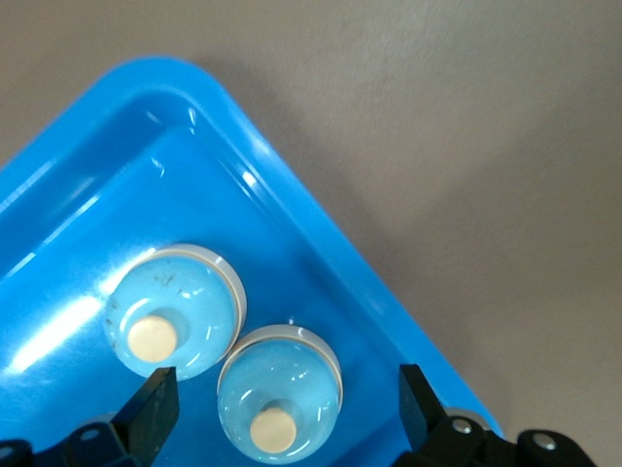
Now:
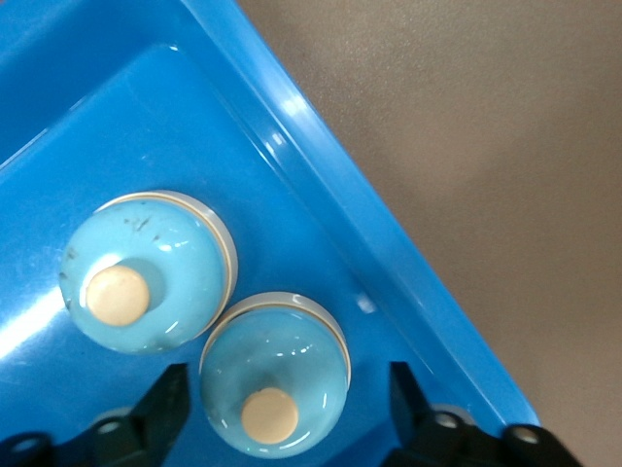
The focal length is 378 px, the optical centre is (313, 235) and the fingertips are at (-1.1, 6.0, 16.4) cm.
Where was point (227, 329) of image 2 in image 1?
[239, 358]
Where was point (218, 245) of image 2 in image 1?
[227, 288]
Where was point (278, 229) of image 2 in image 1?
[277, 270]
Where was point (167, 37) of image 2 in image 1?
[181, 122]
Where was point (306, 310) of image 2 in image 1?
[303, 341]
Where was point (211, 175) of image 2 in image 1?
[220, 228]
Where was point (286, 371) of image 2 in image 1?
[286, 393]
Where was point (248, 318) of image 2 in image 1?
[256, 349]
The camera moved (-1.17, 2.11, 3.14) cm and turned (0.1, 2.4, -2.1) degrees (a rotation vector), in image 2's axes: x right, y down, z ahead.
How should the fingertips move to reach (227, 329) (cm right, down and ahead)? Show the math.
Same point in image 1: (239, 358)
Lens distortion: small
Without the rotation = (239, 358) rotated by (-0.1, -2.4, 2.1) degrees = (218, 357)
Parallax in y = 357 - 329 = 28 px
Pixels from centre = 357 - 235 = 122 px
Depth = (focal length × move down - pixels from centre × move ahead) / parallax = (378 × 2.11 - 122 × 3.14) / 28 = (797.58 - 383.08) / 28 = 414.5 / 28 = 14.8 cm
Right of the camera = (x - centre x) × depth / focal length = (227 - 313) × 14.8 / 378 = -3.4 cm
Down from the camera = (y - centre y) × depth / focal length = (329 - 235) × 14.8 / 378 = 3.7 cm
From the fingertips = (right, down, depth) - fingertips = (-3.4, 3.7, 14.8) - (-1.1, 6.0, 16.4) = (-2.3, -2.3, -1.6) cm
If I closed now, would that point be between the fingertips? no
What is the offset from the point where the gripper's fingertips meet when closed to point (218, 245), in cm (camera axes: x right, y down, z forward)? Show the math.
Same point in image 1: (227, 288)
Lens distortion: small
Without the rotation = (227, 288) rotated by (-0.1, -2.4, 2.1) degrees = (208, 286)
Parallax in y = 286 - 245 = 41 px
Pixels from centre = 286 - 235 = 51 px
Depth = (focal length × move down - pixels from centre × move ahead) / parallax = (378 × 2.11 - 51 × 3.14) / 41 = (797.58 - 160.14) / 41 = 637.44 / 41 = 15.5 cm
Right of the camera = (x - centre x) × depth / focal length = (218 - 313) × 15.5 / 378 = -3.9 cm
Down from the camera = (y - centre y) × depth / focal length = (245 - 235) × 15.5 / 378 = 0.4 cm
From the fingertips = (right, down, depth) - fingertips = (-3.9, 0.4, 15.5) - (-1.1, 6.0, 16.4) = (-2.8, -5.6, -0.9) cm
If I closed now, would that point be between the fingertips? no
